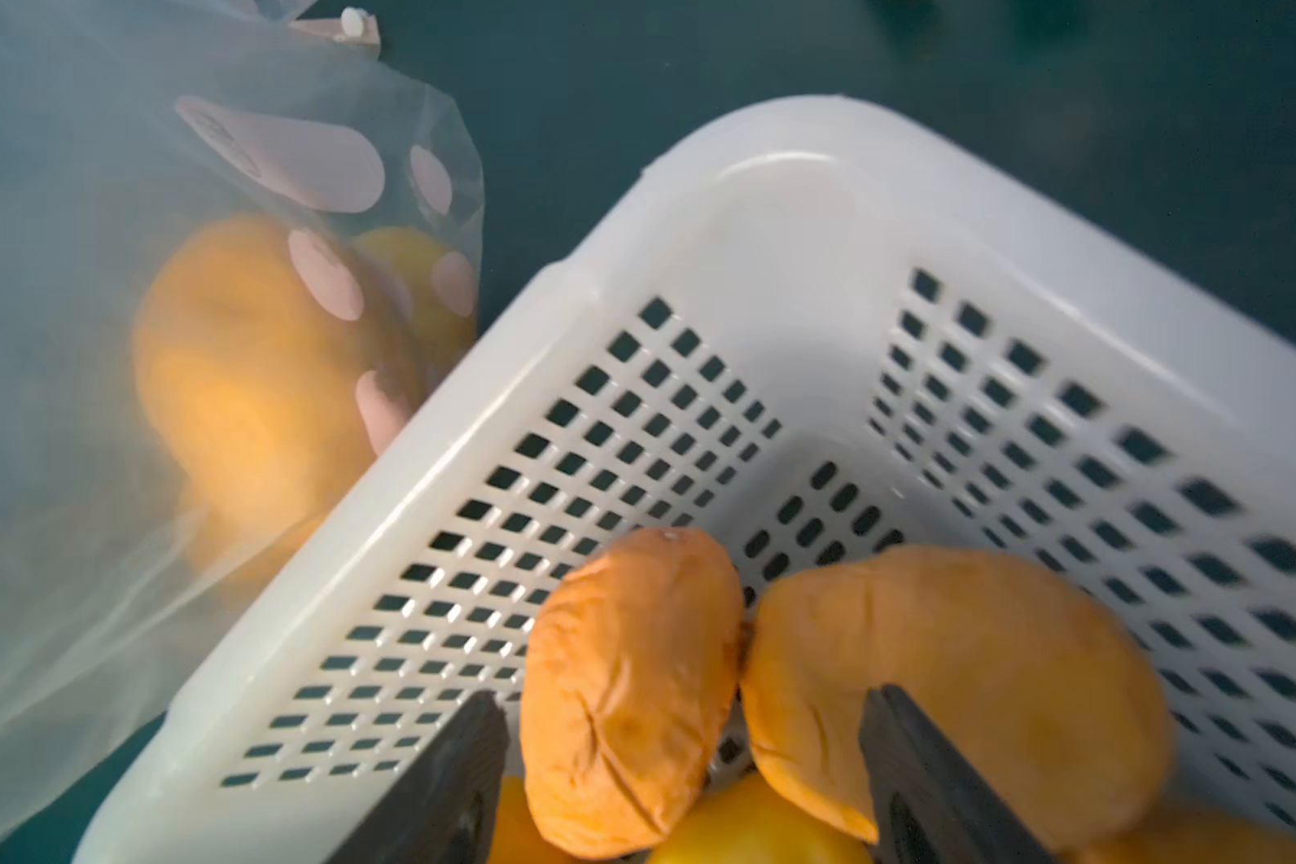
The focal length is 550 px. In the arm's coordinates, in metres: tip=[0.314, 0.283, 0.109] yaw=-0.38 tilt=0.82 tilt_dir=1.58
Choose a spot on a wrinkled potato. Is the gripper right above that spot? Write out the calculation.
Wrinkled potato: at (627, 694)
Where the gripper would land: (743, 692)
Error right in the picture ~ -0.021 m
Error up in the picture ~ 0.001 m
Picture right, in the arm's axes = (cos(yaw), sin(yaw)) = (cos(-0.38), sin(-0.38)) = (0.929, -0.371)
Picture up, in the arm's axes = (-sin(yaw), cos(yaw)) = (0.371, 0.929)
Move = error right * picture right + error up * picture up = -0.021 * (0.929, -0.371) + 0.001 * (0.371, 0.929) = (-0.019, 0.009) m
New position = tip + move = (0.314, 0.283) + (-0.019, 0.009) = (0.295, 0.292) m
Distance to move = sqrt((-0.019)**2 + 0.009**2) = 0.021 m
Lined up (within 0.02 m)? 0.021 >= 0.02, so no
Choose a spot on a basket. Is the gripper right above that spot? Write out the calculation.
Basket: at (778, 202)
Where the gripper would land: (743, 692)
Error right in the picture ~ 0.022 m
Error up in the picture ~ 0.096 m
Picture right, in the arm's axes = (cos(yaw), sin(yaw)) = (cos(-0.38), sin(-0.38)) = (0.929, -0.371)
Picture up, in the arm's axes = (-sin(yaw), cos(yaw)) = (0.371, 0.929)
Move = error right * picture right + error up * picture up = 0.022 * (0.929, -0.371) + 0.096 * (0.371, 0.929) = (0.056, 0.081) m
New position = tip + move = (0.314, 0.283) + (0.056, 0.081) = (0.370, 0.364) m
Distance to move = sqrt(0.056**2 + 0.081**2) = 0.098 m
Lined up (within 0.02 m)? 0.098 >= 0.02, so no
